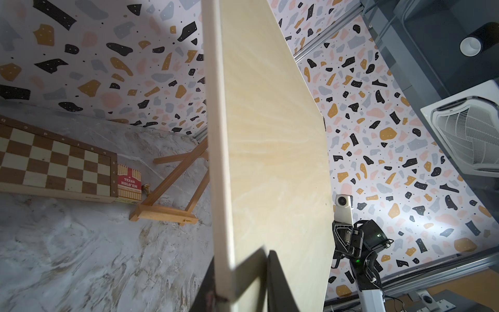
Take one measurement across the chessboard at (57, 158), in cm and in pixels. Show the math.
Actual size ≈ 11.8 cm
Edge pixels: (54, 197), (60, 135)
Size in the image = √((60 - 54)² + (197 - 135)²) = 62 px
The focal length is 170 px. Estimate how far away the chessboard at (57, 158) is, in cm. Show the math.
Distance = focal length × actual size / size in the image = 170 × 11.8 / 62 = 32.4 cm
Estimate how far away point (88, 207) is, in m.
0.362
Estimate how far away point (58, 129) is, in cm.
38.8
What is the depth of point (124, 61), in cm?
42.2
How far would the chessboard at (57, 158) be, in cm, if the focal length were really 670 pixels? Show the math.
Distance = focal length × actual size / size in the image = 670 × 11.8 / 62 = 127.5 cm
